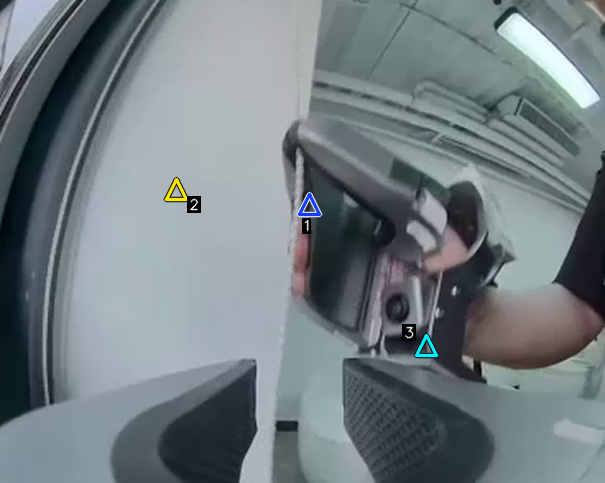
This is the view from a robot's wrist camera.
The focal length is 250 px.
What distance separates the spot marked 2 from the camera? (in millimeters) 218 mm
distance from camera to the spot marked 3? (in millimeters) 114 mm
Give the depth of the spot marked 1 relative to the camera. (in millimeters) 156 mm
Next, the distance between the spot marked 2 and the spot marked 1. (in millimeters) 141 mm
